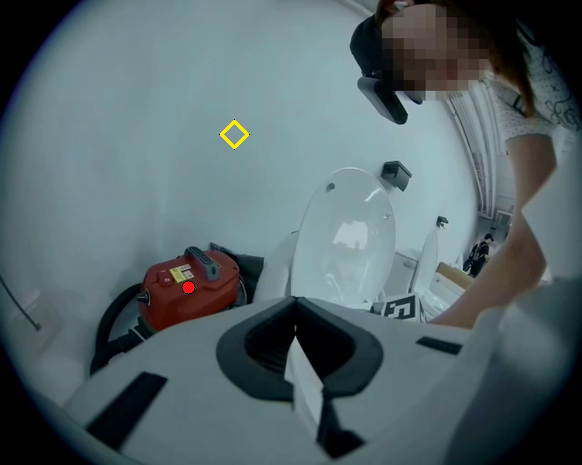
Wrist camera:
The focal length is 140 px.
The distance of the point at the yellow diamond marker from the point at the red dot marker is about 59 cm.
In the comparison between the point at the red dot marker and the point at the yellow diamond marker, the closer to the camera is the point at the red dot marker.
